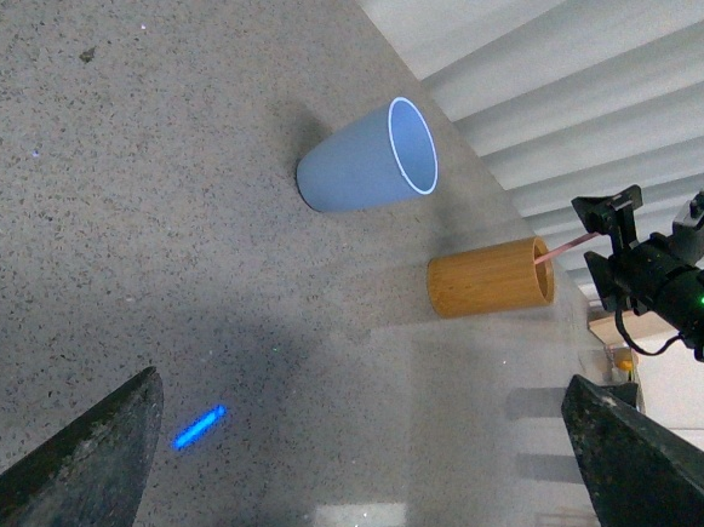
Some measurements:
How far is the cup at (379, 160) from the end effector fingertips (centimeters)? 28.6 cm
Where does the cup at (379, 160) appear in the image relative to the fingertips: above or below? above
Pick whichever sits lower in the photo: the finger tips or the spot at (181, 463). the spot at (181, 463)
